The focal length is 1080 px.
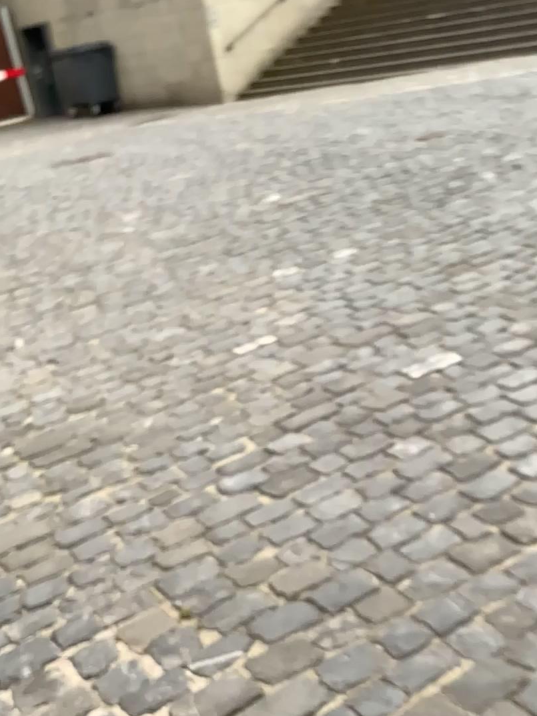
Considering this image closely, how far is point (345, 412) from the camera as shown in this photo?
3.62 m

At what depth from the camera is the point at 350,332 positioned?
4457mm

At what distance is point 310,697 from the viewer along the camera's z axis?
7.25 feet

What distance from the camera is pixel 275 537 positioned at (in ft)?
9.52

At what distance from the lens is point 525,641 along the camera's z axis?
7.29 ft

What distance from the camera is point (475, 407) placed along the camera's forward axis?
3.43 m

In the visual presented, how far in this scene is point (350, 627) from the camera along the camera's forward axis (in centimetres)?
242
